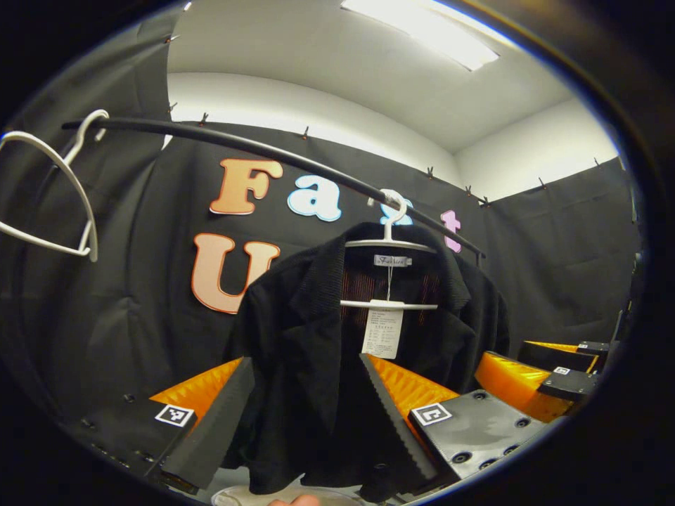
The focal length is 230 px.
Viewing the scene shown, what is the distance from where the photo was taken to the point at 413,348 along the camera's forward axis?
0.924 feet

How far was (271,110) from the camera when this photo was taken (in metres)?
1.346

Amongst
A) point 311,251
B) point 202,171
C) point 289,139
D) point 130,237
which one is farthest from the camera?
point 289,139

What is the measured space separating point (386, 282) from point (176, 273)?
0.780 m

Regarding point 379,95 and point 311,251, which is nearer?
point 311,251

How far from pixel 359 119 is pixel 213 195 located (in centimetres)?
170.9

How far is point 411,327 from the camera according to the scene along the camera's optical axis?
29.7 centimetres

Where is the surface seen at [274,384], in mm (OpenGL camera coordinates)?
(-84, -220, -269)

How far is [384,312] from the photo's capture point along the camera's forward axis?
0.305 metres

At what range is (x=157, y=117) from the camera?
0.578 m

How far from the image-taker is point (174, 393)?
0.071m

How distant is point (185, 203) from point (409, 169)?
1.256 metres

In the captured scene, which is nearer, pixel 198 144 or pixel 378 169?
pixel 198 144

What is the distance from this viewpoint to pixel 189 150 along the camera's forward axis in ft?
2.598

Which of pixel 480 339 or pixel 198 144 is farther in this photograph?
pixel 198 144

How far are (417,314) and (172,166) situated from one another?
1.104 m

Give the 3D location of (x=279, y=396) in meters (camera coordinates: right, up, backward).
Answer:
(-0.075, -0.237, -0.257)

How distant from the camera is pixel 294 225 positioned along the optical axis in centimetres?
89.9

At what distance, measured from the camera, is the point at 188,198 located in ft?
2.510

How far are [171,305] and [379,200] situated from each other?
2.740 feet

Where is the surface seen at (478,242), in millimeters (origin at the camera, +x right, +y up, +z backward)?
(971, 80, -1320)

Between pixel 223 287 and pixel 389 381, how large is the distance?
2.527 feet

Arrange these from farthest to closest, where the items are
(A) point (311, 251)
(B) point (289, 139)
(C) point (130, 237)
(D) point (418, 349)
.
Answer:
(B) point (289, 139), (C) point (130, 237), (A) point (311, 251), (D) point (418, 349)
